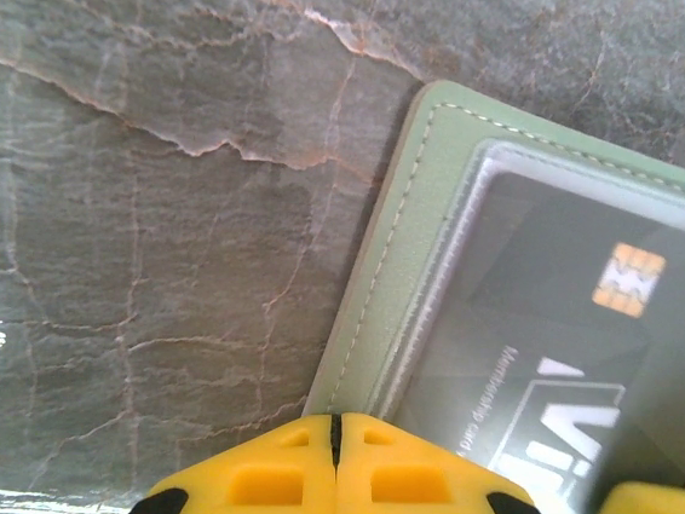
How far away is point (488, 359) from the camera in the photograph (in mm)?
92

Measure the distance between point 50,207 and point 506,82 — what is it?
7.4 centimetres

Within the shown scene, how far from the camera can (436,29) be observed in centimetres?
7.4

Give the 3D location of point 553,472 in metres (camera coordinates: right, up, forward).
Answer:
(0.047, -0.048, 0.105)

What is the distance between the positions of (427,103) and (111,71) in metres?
0.047

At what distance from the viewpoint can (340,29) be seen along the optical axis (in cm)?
7.0

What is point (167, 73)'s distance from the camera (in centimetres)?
6.4

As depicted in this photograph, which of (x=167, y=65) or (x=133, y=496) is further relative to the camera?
(x=133, y=496)

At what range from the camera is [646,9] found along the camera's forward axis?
3.37 inches

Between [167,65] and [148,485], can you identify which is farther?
[148,485]

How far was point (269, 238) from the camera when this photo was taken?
77 mm

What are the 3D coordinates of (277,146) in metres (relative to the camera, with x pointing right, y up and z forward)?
(-0.010, 0.017, 0.072)

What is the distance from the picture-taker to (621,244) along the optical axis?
9.1 centimetres

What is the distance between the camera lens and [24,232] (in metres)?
0.065

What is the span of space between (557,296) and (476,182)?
29 mm

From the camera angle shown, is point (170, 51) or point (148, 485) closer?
point (170, 51)

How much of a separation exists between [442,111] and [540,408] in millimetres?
64

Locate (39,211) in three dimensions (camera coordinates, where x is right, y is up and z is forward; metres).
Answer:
(-0.042, 0.006, 0.065)

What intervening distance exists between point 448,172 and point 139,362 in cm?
6.0

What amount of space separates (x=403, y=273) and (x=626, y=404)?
6.2cm

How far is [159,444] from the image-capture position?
84 millimetres
